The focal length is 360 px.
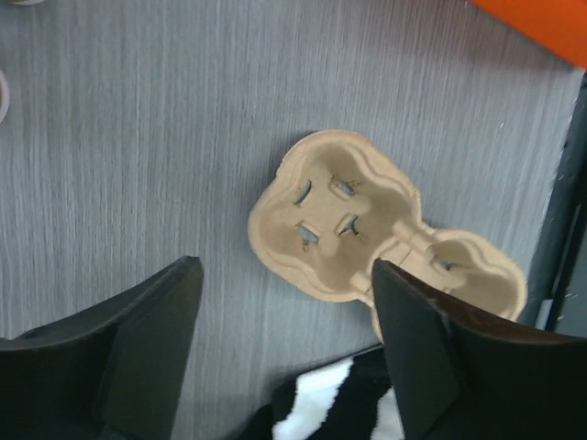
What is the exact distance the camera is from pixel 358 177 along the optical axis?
0.816ft

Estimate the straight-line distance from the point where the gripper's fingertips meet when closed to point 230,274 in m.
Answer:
0.146

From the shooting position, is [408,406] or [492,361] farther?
[408,406]

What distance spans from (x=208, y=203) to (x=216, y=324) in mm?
99

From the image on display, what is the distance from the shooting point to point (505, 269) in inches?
10.27

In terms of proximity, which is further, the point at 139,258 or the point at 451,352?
the point at 139,258

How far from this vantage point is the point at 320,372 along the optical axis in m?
0.302

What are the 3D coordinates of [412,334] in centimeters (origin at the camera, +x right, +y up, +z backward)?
(3.4, -3.2, -10.2)

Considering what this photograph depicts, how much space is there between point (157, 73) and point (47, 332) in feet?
0.722

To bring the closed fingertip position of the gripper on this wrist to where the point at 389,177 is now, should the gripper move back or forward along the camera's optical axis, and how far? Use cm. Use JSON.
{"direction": "forward", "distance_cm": 8.8}

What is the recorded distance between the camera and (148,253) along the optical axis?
27.5 cm

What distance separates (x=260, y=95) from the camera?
10.18 inches

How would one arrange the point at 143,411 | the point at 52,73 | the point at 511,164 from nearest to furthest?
the point at 143,411, the point at 52,73, the point at 511,164

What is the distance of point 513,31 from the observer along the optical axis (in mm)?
267

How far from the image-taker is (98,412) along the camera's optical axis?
2.77 inches

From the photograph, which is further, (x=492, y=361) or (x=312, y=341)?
(x=312, y=341)

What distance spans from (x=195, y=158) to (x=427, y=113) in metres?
0.178

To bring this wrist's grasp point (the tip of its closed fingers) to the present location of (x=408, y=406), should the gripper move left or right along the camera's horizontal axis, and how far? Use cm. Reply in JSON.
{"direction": "right", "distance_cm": 3.7}

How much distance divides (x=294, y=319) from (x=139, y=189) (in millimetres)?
159

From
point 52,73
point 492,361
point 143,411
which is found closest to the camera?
point 492,361

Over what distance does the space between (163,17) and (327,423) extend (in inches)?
12.94

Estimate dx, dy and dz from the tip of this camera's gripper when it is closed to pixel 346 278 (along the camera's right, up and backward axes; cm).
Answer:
(4.1, -2.2, -11.1)

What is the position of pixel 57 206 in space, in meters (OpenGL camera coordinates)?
(-0.174, 0.011, -0.261)

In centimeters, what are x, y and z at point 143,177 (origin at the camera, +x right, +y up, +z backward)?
(-11.1, 3.3, -26.3)

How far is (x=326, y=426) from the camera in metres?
0.290

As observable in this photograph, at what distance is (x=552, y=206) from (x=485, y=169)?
3.14 inches

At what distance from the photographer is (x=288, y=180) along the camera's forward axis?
0.753 feet
